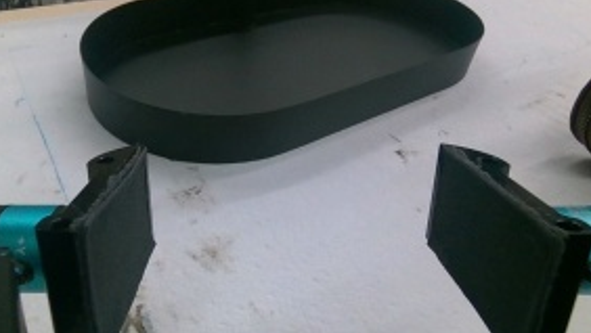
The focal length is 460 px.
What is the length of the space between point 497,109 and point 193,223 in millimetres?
222

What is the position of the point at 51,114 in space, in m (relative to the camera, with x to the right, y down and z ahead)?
(-0.138, -0.030, 0.244)

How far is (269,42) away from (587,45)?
0.289m

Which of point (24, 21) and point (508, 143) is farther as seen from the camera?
point (24, 21)

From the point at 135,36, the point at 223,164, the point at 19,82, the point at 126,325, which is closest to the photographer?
the point at 126,325

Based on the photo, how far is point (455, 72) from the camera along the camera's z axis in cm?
32.2

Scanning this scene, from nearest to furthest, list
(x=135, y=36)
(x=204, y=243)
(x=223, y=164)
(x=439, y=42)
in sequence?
(x=204, y=243)
(x=223, y=164)
(x=135, y=36)
(x=439, y=42)

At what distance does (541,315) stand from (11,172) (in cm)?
21.9

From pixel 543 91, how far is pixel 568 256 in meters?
0.312

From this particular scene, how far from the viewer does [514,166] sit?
26.7 centimetres

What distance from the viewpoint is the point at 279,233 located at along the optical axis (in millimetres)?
202

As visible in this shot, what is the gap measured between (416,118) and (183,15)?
18.0cm

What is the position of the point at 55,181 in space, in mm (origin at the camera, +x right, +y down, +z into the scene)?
(-114, 7, 206)

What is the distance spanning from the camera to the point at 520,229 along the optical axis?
0.082 metres

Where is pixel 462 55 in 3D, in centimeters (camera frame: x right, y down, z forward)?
(10.9, -7.3, 31.3)

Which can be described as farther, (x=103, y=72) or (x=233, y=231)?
(x=103, y=72)

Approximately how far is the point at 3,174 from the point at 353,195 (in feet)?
0.556

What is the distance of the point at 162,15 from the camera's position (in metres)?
0.316

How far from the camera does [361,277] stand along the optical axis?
0.191 meters

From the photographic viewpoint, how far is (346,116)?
26.4cm

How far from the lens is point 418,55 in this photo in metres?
0.363

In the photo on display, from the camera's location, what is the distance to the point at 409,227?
218 mm

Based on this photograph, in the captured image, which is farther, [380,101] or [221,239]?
[380,101]
